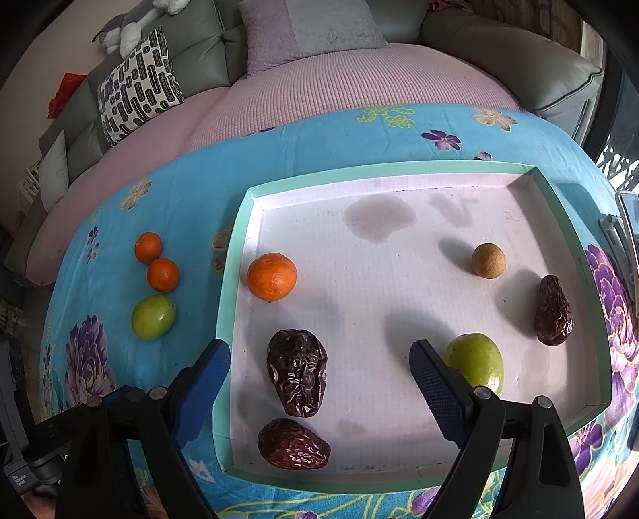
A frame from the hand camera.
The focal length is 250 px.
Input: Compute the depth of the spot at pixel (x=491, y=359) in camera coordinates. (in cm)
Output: Approx. 10.1 centimetres.
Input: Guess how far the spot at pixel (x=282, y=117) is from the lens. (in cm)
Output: Approx. 36.4 centimetres.
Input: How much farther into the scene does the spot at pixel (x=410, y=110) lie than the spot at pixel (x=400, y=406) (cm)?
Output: Approx. 15.4 centimetres.
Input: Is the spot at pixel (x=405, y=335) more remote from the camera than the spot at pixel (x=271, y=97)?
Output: No.
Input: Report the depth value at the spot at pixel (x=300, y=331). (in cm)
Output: Approx. 14.4 centimetres.
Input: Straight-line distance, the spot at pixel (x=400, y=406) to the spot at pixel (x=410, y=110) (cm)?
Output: Approx. 34.6 centimetres.
